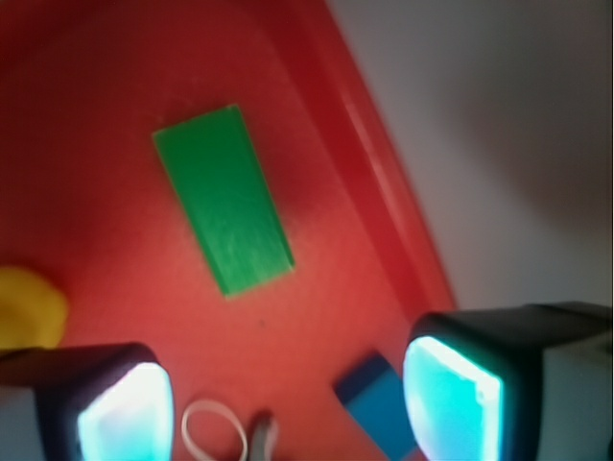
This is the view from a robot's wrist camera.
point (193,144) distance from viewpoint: 11 centimetres.
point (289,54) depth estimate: 12 centimetres.
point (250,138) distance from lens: 12 centimetres.
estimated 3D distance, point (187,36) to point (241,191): 6 centimetres.
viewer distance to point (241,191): 12 centimetres.
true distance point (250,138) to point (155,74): 4 centimetres.
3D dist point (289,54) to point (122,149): 7 centimetres.
